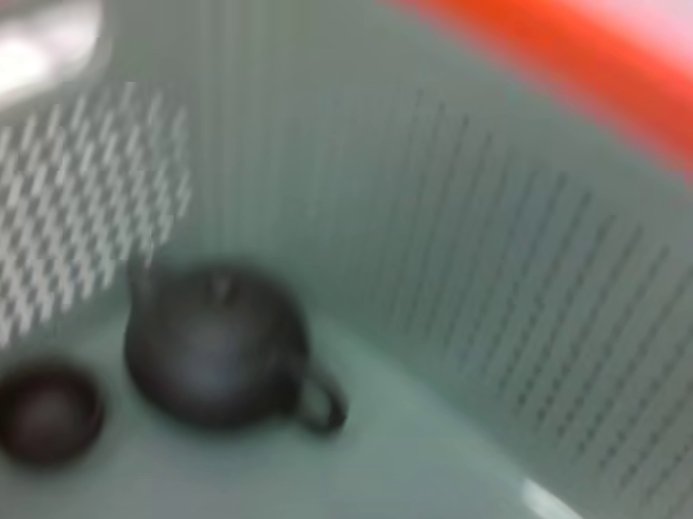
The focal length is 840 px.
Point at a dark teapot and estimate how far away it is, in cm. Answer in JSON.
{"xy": [218, 346], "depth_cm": 35.3}
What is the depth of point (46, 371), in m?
0.372
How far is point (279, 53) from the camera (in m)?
0.328
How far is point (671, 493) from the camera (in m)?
0.326
